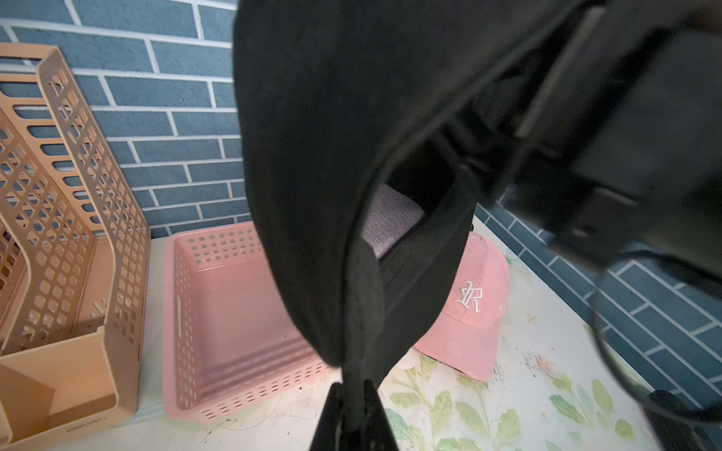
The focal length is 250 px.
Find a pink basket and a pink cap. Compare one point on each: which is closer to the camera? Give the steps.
Pink basket: at (239, 354), depth ~ 36.8 cm
Pink cap: at (460, 340), depth ~ 42.0 cm
Depths: 36.8 < 42.0
Closer to the camera: pink basket
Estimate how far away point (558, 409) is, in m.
0.399
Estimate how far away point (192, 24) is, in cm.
32.3
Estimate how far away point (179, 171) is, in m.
0.445
